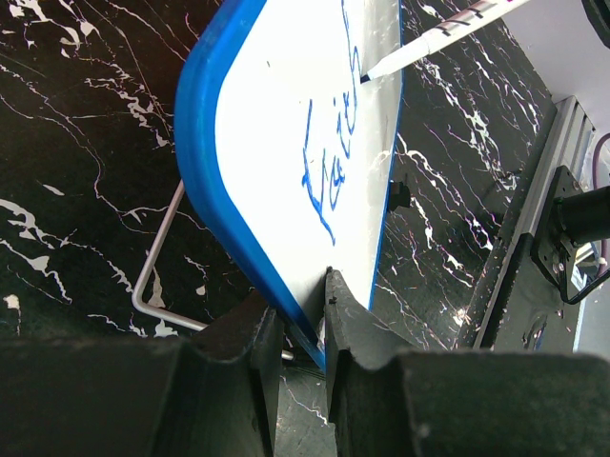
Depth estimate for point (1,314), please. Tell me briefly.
172 millimeters from the camera.
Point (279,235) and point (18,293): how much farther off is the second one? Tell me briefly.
Roughly 79 millimeters farther from the camera.
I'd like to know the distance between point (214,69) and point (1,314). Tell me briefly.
I'd say 176 millimeters.
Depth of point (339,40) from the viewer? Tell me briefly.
150 millimeters.
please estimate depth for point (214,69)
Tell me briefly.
Looks like 69 millimeters.
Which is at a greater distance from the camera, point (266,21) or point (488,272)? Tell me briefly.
It's point (488,272).
